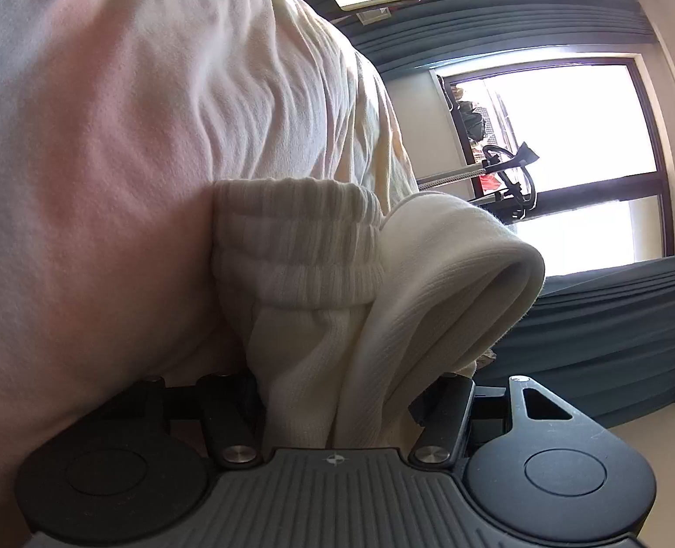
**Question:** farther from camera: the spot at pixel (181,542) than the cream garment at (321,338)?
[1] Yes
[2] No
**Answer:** 2

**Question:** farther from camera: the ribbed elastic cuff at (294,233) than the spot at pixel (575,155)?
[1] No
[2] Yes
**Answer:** 1

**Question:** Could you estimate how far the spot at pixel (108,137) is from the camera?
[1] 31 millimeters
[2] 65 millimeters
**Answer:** 2

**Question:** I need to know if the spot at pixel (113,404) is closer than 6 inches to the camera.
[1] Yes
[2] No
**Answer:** 1

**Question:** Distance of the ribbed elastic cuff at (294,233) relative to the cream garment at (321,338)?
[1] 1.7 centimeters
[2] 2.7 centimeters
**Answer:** 2

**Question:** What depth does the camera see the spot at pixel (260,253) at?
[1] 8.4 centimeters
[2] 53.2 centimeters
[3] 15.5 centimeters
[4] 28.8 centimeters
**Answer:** 1

